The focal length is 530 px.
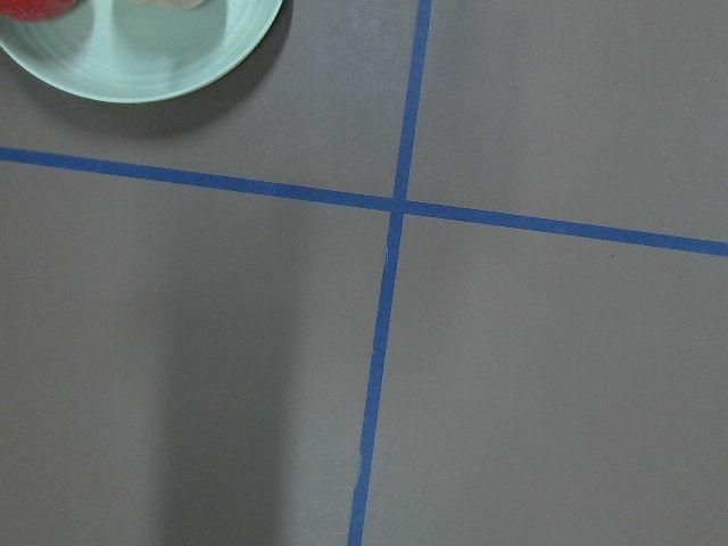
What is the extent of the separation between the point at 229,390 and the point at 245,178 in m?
0.157

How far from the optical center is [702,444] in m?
0.396

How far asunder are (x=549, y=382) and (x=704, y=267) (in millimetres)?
149

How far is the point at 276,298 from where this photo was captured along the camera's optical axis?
39.0 cm

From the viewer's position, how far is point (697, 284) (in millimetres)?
402

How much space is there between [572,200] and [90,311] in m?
0.368

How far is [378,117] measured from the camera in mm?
399

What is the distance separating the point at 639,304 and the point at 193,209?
0.343 m

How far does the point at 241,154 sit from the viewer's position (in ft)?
1.293

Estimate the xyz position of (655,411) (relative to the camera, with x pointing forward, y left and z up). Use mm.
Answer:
(396, -221, -104)

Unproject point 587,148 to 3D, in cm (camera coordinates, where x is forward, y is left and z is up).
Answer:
(40.2, -17.2, 9.5)

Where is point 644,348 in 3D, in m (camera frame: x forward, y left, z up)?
(0.398, -0.213, -0.057)

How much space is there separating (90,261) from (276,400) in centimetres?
17.1

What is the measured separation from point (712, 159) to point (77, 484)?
53.1 cm

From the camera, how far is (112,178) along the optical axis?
1.279 ft

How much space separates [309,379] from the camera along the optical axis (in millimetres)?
387

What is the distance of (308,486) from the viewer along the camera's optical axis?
1.257ft

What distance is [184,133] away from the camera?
393 mm
